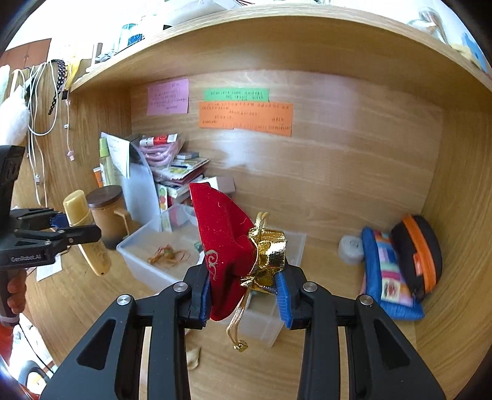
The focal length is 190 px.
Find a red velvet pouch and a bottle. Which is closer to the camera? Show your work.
Red velvet pouch: pixel (224, 225), depth: about 9.1 cm
Bottle: pixel (106, 164), depth: about 35.7 cm
Comparison: 9.1 < 35.7
Closer: red velvet pouch
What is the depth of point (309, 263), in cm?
33.6
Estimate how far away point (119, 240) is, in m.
0.328
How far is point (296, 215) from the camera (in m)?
0.402
